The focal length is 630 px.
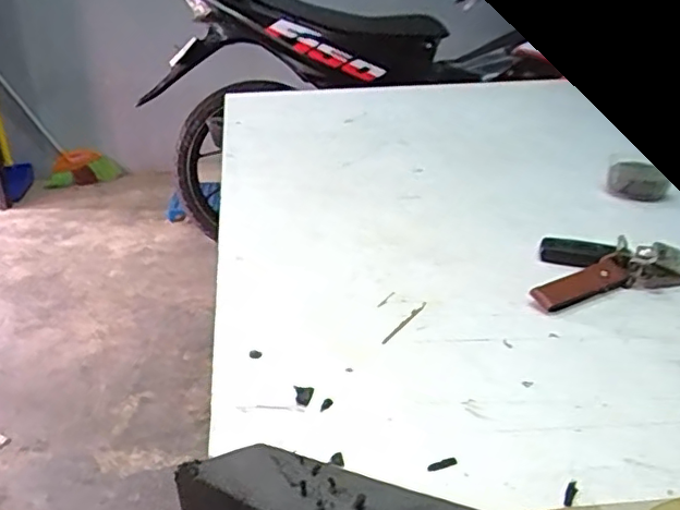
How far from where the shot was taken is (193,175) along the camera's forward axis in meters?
2.12

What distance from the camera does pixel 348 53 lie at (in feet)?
5.11

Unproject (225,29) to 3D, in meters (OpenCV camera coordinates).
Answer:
(-0.355, -0.695, 1.942)

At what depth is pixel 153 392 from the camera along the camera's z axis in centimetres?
142.4

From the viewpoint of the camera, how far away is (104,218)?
245.2 centimetres

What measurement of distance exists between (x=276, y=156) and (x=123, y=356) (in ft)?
3.28

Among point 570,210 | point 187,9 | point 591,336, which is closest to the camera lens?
point 591,336

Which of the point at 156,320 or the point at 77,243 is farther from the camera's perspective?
the point at 77,243

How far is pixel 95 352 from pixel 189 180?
0.75 metres

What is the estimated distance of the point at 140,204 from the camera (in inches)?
100.38

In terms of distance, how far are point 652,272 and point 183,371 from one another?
120.7cm

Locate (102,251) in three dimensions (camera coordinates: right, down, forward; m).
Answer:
(-0.847, -0.014, 2.222)

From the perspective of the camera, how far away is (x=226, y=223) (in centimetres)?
61.4

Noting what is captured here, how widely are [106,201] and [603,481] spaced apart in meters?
2.64

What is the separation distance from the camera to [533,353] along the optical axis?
15.70 inches

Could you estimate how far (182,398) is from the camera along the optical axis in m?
1.40

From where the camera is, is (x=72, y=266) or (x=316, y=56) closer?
(x=316, y=56)

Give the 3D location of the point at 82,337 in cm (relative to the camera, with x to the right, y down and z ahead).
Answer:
(-69.8, 22.3, 168.2)

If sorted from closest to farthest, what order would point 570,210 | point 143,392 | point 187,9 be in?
point 570,210, point 143,392, point 187,9

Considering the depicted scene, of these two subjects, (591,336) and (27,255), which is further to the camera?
(27,255)

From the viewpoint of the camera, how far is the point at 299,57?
5.728 feet

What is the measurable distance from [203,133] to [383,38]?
0.81 m

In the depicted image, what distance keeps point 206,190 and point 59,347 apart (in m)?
0.95
